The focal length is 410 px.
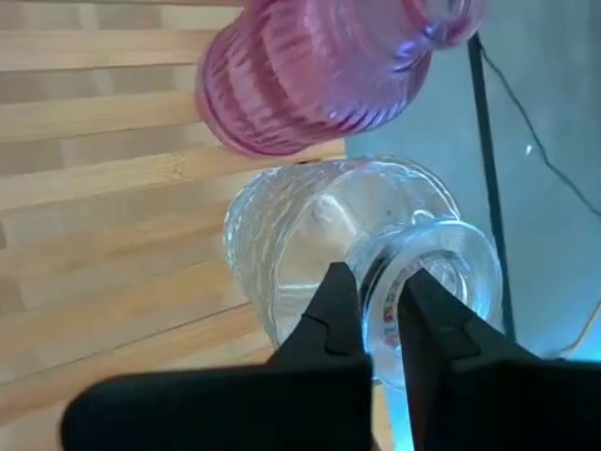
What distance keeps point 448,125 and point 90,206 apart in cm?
151.1

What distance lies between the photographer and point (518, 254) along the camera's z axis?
70.95 inches

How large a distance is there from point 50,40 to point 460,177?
155.5cm

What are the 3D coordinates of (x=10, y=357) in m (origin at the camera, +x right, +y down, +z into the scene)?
(-0.214, 0.098, 0.318)

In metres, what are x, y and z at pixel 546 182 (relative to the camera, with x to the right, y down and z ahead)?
(1.186, -0.208, 1.858)

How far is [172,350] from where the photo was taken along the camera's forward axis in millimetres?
367

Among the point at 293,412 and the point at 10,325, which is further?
the point at 10,325

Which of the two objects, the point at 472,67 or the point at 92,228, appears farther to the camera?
the point at 472,67

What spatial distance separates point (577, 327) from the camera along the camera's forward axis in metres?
2.034

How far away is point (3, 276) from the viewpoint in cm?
31.3

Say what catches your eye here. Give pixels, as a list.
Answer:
- pink vase (297, 75)
- clear vase (311, 244)

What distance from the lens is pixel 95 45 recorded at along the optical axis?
0.328 m

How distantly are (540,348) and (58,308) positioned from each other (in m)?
2.169

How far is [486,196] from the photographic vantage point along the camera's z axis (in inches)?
66.70

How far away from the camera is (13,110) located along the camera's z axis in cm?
30.9

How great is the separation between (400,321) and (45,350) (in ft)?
1.120

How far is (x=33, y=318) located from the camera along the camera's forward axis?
323 millimetres

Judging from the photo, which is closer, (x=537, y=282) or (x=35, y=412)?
(x=35, y=412)
